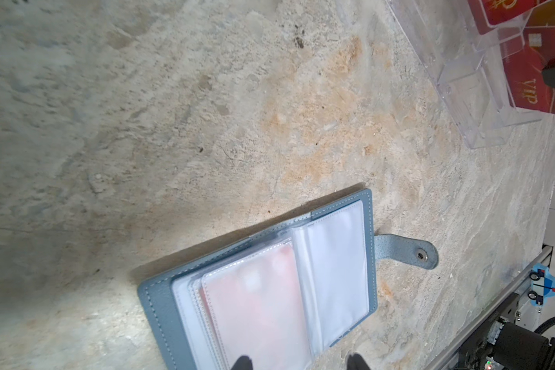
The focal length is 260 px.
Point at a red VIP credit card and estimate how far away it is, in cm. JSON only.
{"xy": [554, 43], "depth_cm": 19.2}
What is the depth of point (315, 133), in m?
0.17
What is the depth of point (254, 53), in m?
0.14
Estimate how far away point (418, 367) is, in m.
0.32
